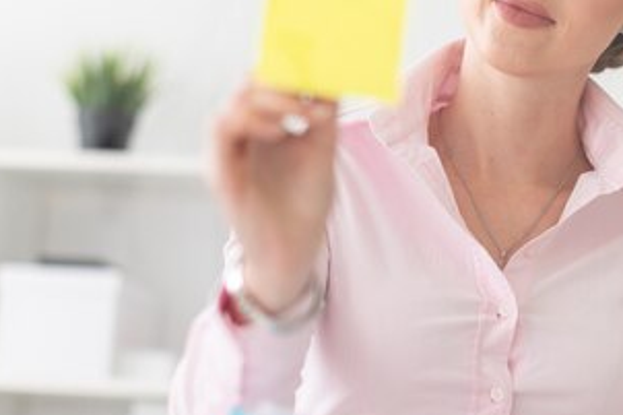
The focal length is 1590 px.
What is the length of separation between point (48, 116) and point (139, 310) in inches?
18.1

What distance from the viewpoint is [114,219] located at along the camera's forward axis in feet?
8.32

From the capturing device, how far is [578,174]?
110cm

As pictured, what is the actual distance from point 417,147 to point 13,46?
1678 mm

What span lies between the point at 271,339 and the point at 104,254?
1.58 meters

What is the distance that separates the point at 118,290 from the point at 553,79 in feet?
4.52

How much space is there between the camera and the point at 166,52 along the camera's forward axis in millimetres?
2542

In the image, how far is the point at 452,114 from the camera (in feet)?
3.54

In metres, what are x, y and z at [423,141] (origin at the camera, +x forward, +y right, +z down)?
(1.05, 0.07, -0.04)

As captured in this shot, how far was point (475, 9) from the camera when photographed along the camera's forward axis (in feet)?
3.37

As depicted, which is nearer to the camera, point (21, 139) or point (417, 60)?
point (417, 60)

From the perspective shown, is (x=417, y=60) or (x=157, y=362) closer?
(x=417, y=60)

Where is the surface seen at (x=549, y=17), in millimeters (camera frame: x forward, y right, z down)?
(1021, 154, -123)

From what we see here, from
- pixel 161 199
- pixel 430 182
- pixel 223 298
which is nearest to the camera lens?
pixel 223 298

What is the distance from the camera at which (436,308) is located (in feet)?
3.24

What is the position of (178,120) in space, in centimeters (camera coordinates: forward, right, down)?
(259, -21, -14)

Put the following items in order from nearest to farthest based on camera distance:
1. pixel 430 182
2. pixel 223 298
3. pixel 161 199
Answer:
pixel 223 298 → pixel 430 182 → pixel 161 199

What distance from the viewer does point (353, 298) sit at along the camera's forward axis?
0.97 m

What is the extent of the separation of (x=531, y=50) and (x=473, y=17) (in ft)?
0.15

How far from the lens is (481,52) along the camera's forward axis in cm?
104

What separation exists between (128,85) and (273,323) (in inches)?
66.2

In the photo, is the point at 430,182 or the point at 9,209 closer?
the point at 430,182

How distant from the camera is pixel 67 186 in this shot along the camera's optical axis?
2.49 meters
